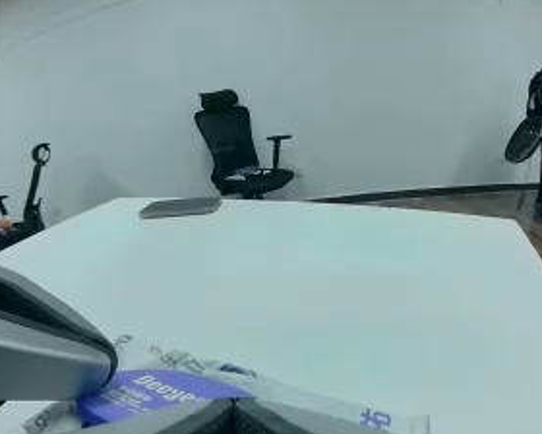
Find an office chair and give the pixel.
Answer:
(240, 146)

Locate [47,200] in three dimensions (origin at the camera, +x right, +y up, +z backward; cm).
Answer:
(-224.7, 22.1, -248.1)

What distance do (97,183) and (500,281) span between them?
9.630ft

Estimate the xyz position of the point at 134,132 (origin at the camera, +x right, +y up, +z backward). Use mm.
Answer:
(-1184, 768, -2392)

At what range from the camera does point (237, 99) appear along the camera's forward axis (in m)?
2.379

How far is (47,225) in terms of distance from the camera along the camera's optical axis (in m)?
2.568

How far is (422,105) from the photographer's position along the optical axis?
2.542m

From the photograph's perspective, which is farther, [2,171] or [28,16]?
[2,171]

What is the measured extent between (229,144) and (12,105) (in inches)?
85.92

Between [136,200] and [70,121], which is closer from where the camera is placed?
[136,200]

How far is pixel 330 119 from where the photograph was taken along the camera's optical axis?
252.6 cm

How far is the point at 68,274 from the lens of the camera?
36.4 cm

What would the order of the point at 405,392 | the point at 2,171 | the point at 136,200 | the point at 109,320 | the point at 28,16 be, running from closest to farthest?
the point at 405,392, the point at 109,320, the point at 136,200, the point at 28,16, the point at 2,171

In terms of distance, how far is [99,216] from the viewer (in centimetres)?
61.0

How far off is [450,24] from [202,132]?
2452 mm

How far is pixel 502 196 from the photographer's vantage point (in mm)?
2759

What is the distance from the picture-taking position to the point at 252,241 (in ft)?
1.362

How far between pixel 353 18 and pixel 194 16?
1.301 m
